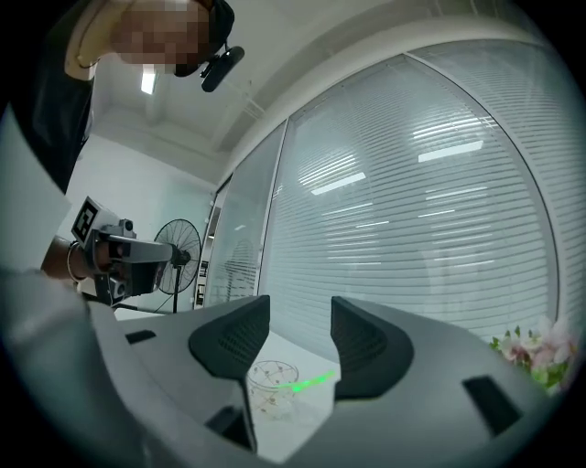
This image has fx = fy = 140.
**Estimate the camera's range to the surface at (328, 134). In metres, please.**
0.650 metres, roughly.

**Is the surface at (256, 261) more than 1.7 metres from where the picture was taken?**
no

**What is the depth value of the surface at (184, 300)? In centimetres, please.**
Roughly 168.9 centimetres.

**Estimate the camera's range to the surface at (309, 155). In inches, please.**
That's 27.8 inches.

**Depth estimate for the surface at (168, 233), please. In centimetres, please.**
Approximately 105.8 centimetres.

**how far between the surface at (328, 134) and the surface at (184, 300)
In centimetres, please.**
Straight line: 269.9 centimetres.

